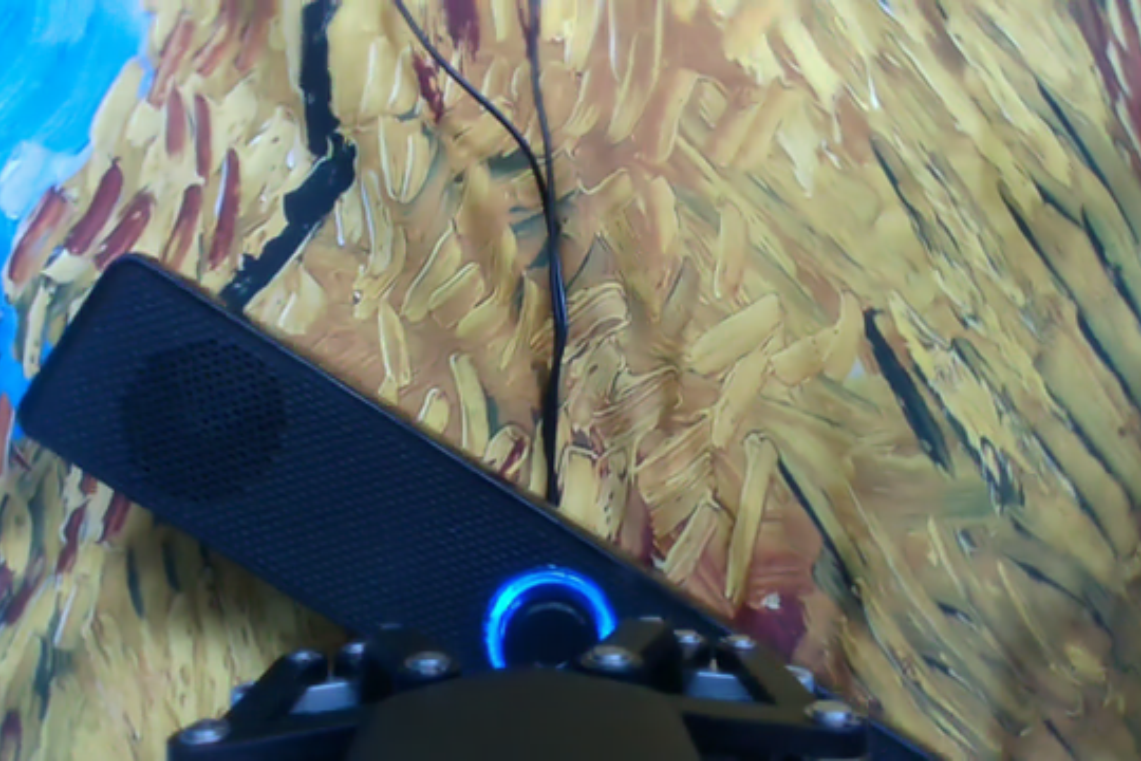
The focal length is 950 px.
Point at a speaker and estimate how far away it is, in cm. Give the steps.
Position in the image: (176, 402)
Edges: (316, 609), (424, 434)
Size in the image = √((424 - 316)² + (609 - 434)²) = 206 px
Physical size ≈ 5.6 cm
Depth = focal length · physical size / size in the image = 950 · 5.6 / 206 = 25.8 cm
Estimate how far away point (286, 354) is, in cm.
26.5
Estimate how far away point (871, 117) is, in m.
0.35
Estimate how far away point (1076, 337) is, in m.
0.35
